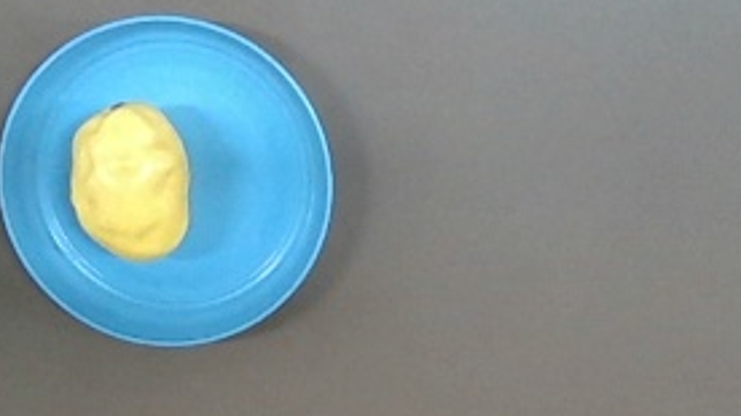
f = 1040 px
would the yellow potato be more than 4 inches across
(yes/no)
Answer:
no
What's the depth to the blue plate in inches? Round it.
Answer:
24 inches
